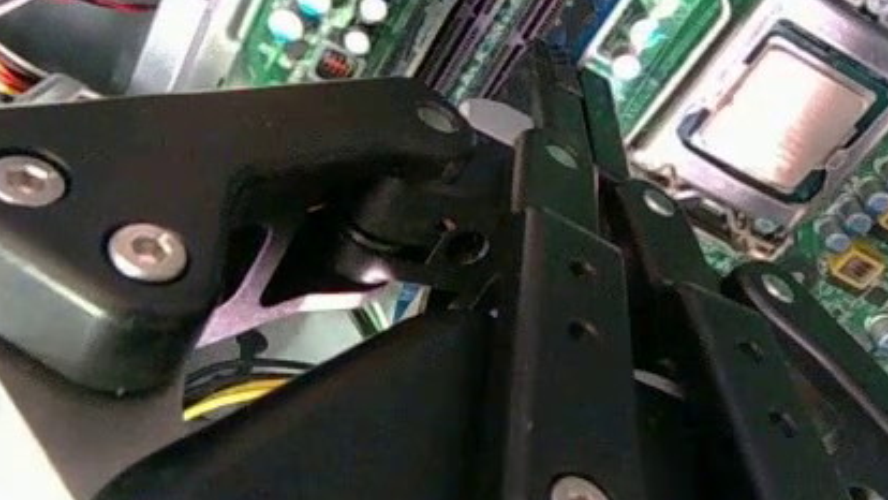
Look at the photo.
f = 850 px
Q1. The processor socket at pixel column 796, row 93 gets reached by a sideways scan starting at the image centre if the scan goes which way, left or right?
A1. right

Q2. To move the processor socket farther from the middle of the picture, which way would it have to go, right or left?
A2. right

